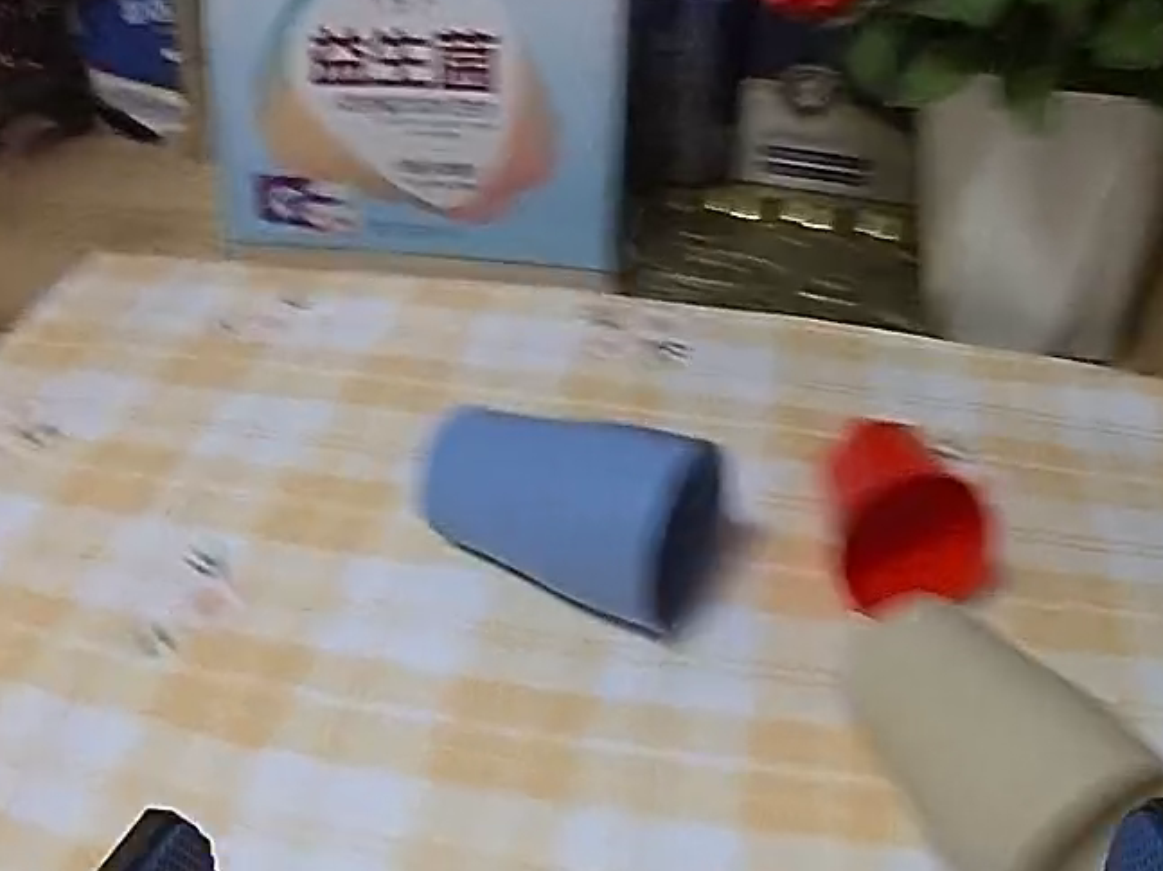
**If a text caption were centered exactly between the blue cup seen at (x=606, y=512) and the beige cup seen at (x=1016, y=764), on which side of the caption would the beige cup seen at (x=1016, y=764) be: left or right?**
Right.

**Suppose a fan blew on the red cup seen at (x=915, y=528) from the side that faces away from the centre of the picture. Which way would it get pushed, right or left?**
Left.

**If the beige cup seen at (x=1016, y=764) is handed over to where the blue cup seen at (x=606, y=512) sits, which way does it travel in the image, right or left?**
Left.

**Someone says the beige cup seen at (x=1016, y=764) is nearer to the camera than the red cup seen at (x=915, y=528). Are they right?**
Yes.

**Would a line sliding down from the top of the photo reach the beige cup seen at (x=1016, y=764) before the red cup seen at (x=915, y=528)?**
No.

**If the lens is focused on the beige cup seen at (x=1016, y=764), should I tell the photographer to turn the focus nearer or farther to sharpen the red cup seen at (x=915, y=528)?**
Farther.

